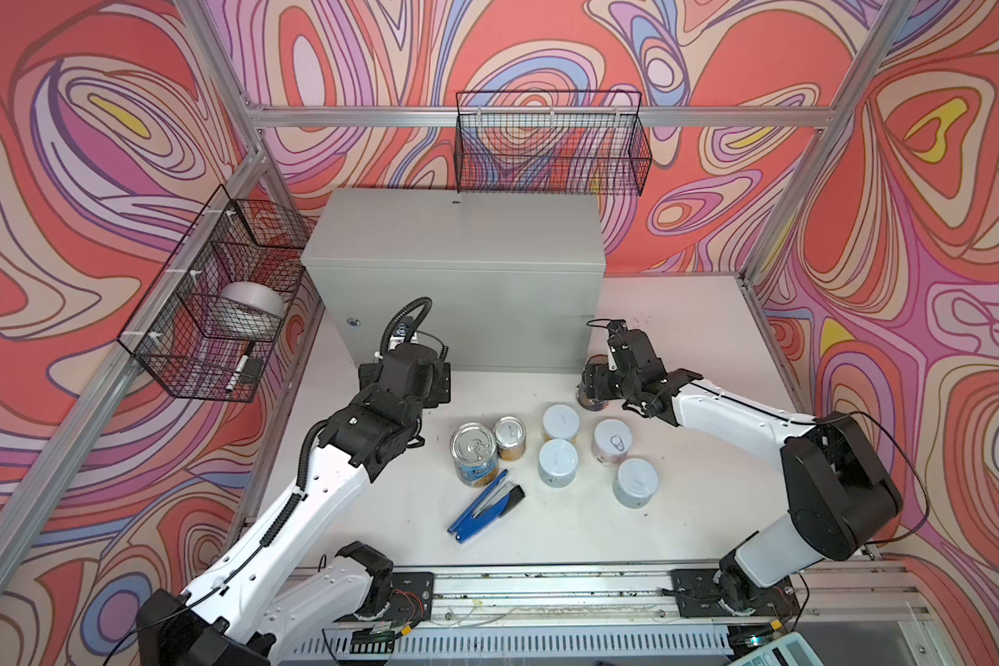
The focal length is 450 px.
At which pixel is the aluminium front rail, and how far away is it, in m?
(487, 616), 0.734 m
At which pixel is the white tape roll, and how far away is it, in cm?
(241, 307), 70.3 cm
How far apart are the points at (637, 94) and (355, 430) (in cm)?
83.1
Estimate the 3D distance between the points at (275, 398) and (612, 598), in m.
0.822
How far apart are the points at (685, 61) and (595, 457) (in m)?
0.808
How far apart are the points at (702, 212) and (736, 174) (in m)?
0.119
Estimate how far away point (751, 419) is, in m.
0.536
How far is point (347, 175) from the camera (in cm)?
104.3
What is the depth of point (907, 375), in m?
0.762
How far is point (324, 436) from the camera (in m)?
0.510
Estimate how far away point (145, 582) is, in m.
0.659
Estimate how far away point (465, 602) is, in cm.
74.7
